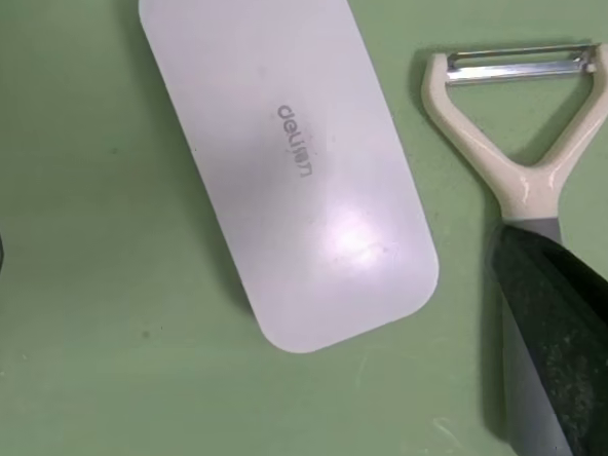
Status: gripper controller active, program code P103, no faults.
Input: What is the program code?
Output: The program code is P103.
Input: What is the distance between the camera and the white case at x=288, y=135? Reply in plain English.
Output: The camera is separated from the white case at x=288, y=135 by 20.6 cm.
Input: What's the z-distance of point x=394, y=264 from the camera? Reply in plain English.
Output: The camera sees point x=394, y=264 at a depth of 21.7 cm.
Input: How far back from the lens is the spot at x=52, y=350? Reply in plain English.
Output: Seen from the camera, the spot at x=52, y=350 lies at a depth of 22.5 cm.
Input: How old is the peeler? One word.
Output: Unknown
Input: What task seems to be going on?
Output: Possibly picking up the peeler
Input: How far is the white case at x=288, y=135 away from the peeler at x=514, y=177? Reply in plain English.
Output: A string stretched from the white case at x=288, y=135 to the peeler at x=514, y=177 would measure 8.1 cm.
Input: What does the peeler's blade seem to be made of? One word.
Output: Metal
